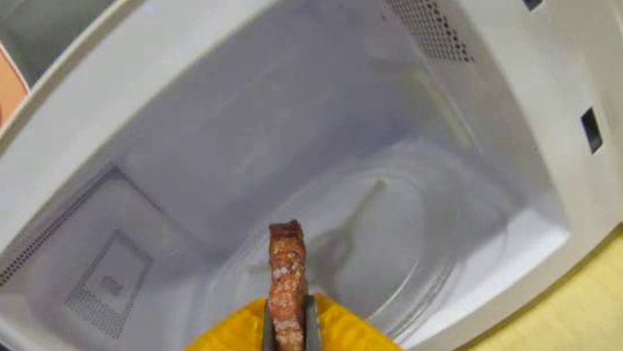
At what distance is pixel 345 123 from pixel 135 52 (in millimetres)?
326

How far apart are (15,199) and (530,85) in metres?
0.21

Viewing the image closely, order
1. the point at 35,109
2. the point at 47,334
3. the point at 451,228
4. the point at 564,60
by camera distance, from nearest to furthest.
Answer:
the point at 35,109, the point at 564,60, the point at 47,334, the point at 451,228

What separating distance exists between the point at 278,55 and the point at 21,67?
41.1 cm

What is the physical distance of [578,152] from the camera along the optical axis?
0.14 metres

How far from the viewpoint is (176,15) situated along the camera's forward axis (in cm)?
9.5

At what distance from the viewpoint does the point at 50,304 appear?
18.0 cm

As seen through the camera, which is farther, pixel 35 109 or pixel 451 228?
pixel 451 228

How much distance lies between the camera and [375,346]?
0.10 m

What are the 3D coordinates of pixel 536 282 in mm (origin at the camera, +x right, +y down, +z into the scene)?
(129, 70, 174)

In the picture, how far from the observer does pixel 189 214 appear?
1.342 feet

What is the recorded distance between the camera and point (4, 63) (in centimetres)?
39.9

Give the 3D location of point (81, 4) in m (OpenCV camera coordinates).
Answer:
(-0.337, -0.286, 0.410)

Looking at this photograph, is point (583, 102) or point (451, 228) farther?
point (451, 228)

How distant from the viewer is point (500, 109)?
0.15 metres

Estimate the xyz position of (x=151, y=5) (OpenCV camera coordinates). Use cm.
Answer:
(-4.7, -5.8, 9.1)

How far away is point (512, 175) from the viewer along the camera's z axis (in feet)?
0.64

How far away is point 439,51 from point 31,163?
184 mm

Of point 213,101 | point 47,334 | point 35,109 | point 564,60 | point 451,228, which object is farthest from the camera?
point 213,101

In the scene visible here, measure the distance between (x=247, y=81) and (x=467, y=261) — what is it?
291mm

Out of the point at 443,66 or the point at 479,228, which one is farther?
the point at 479,228

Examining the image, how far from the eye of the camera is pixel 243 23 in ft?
0.33

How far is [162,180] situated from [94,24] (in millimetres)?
323
